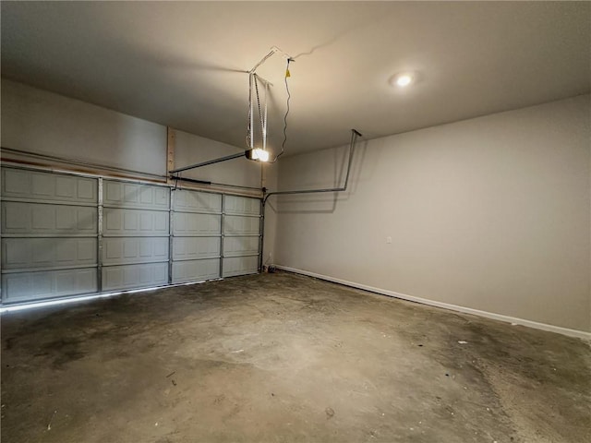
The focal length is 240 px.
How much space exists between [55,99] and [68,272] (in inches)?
104

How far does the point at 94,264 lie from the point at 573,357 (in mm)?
6467

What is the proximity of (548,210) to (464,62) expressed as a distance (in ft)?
7.61

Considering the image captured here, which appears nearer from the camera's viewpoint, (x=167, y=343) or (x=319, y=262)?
(x=167, y=343)

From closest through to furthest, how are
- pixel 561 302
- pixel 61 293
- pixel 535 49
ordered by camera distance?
pixel 535 49
pixel 561 302
pixel 61 293

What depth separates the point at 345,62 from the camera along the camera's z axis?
101 inches

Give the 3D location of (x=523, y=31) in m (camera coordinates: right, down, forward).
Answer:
(1.99, -1.66, 2.07)

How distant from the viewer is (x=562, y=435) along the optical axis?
5.07 ft

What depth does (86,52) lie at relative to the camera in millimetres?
2555

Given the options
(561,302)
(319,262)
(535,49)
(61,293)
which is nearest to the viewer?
(535,49)

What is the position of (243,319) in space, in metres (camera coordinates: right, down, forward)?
(-0.71, 1.33, 3.21)

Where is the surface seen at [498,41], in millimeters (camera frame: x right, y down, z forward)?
(1882, -1668, 2199)

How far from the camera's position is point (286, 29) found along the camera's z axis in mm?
2137

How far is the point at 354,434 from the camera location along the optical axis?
150 cm

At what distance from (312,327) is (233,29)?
334cm

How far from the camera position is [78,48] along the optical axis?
2.51m

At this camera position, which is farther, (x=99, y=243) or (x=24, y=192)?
(x=99, y=243)

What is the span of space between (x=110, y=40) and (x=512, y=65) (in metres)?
4.15

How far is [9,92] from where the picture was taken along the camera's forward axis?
10.6 ft

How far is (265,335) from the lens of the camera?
278 cm

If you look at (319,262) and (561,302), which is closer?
(561,302)

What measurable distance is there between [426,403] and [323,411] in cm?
79

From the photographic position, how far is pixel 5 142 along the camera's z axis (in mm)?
3217
